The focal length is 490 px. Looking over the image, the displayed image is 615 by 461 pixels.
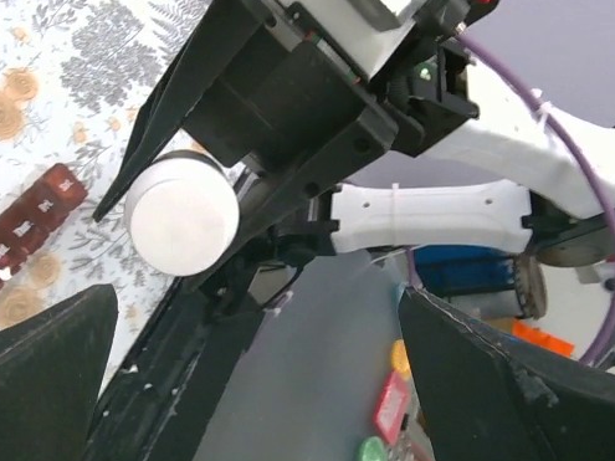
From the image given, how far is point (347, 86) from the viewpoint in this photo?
8.64 inches

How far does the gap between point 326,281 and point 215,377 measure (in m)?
0.284

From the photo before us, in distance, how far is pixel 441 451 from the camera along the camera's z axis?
0.118 metres

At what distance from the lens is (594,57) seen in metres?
0.644

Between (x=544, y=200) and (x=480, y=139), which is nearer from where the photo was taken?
(x=480, y=139)

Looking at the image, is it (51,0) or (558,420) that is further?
(51,0)

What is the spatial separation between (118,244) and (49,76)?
17.5 centimetres

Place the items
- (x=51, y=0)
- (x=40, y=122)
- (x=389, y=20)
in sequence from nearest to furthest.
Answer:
(x=389, y=20) < (x=40, y=122) < (x=51, y=0)

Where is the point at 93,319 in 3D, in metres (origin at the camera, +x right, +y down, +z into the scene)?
(-0.057, 0.024, 0.125)

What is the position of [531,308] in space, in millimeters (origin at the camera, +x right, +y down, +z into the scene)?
(1088, 384, 2473)

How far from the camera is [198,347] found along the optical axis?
0.535 m

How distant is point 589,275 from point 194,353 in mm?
467

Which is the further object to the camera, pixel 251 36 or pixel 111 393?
pixel 111 393

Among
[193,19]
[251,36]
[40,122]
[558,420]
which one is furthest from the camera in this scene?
[193,19]

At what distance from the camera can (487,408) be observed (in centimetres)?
9.4

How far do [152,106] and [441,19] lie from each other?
5.89 inches

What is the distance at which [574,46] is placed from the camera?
641mm

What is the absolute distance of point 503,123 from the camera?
0.355 metres

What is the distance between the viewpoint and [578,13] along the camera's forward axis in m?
0.614

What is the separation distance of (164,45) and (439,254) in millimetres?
2492

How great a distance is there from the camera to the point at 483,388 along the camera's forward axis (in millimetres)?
96

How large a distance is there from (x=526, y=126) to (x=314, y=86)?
21.0cm

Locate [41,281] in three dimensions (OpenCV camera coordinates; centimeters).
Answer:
(-23.2, 4.4, 40.4)
